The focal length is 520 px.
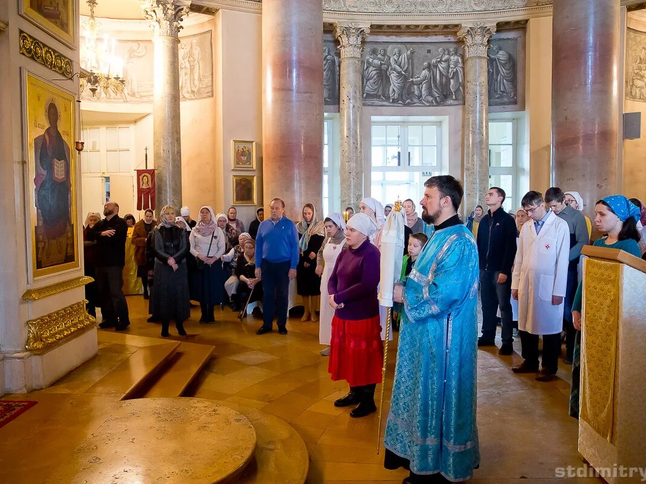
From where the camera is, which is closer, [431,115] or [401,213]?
[401,213]

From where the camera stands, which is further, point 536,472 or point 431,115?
point 431,115

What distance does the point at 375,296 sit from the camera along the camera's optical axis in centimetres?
438

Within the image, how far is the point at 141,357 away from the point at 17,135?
8.07ft

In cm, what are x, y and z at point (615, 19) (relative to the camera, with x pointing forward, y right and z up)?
(919, 519, 396)

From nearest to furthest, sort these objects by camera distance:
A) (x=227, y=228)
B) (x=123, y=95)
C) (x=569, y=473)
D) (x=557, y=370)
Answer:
(x=569, y=473)
(x=557, y=370)
(x=227, y=228)
(x=123, y=95)

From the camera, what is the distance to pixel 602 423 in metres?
3.07

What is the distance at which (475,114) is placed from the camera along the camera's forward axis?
554 inches

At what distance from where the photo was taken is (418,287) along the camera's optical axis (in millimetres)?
3012

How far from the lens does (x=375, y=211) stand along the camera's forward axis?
19.8ft

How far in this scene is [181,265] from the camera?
6880mm

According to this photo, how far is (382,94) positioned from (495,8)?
3.68 m

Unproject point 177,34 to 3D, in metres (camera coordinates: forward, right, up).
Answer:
(11.87, -3.35, 4.80)

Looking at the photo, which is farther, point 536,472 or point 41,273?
point 41,273

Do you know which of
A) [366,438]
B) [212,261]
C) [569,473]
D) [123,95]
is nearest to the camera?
[569,473]

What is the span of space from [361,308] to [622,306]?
1.99m

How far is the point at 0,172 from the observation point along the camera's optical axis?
14.0ft

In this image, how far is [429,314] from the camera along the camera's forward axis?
296cm

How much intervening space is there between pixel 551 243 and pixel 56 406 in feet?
15.2

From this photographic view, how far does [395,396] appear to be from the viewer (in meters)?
3.14

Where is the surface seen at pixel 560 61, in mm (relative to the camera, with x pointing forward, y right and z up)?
(9510, 4360, 3320)

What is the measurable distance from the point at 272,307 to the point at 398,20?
10.1m

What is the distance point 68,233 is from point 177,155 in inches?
286
